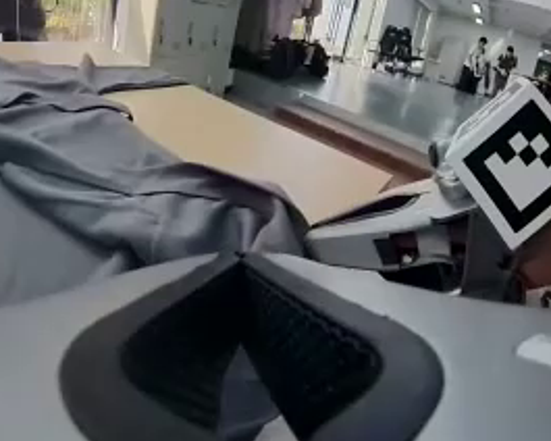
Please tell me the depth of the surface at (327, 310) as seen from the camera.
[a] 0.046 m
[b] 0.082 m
b

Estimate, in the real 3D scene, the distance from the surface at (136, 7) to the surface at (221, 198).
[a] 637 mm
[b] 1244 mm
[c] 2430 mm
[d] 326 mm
c

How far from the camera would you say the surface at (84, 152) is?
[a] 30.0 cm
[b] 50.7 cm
a

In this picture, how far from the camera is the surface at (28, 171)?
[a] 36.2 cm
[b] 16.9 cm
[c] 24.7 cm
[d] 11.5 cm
c

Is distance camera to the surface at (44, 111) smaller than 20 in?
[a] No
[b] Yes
b

